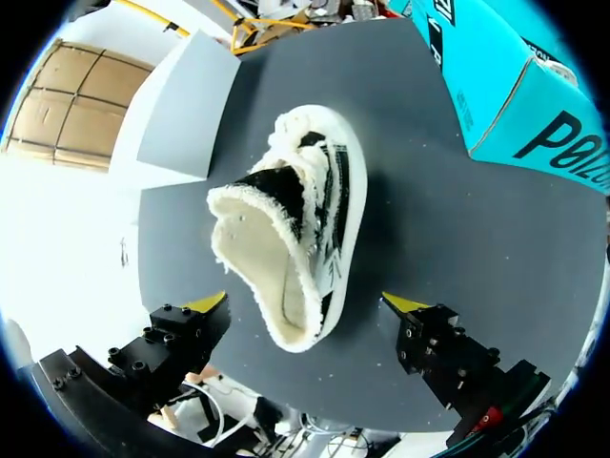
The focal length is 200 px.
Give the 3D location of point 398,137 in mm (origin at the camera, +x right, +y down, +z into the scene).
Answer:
(103, -97, 191)

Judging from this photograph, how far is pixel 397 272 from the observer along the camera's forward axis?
0.612 ft

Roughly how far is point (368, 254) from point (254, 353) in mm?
228

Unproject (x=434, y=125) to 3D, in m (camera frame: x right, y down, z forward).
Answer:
(0.144, -0.113, 0.172)

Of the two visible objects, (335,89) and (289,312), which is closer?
(289,312)

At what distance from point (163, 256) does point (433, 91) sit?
590 mm

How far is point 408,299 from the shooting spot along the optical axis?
7.06 inches

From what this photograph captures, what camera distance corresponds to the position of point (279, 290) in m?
0.20

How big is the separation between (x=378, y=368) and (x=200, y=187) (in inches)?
15.51

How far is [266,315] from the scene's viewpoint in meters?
0.19

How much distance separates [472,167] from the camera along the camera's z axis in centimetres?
15.3

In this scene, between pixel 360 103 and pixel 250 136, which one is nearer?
pixel 360 103

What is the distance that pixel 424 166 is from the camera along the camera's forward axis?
0.585 ft

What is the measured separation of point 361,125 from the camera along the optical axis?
210mm

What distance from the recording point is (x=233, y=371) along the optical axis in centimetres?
28.1

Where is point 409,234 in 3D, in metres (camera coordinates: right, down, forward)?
(0.104, 0.008, 0.184)

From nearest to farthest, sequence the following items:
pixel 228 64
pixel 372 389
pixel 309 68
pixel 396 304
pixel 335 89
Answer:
pixel 396 304, pixel 372 389, pixel 335 89, pixel 309 68, pixel 228 64

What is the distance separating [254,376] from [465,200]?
0.38m

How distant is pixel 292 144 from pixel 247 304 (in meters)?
0.22

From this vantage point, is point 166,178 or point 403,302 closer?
point 403,302

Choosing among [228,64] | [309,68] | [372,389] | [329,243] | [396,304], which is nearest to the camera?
[396,304]

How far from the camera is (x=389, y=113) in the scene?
195 millimetres

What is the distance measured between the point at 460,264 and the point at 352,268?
11.9cm
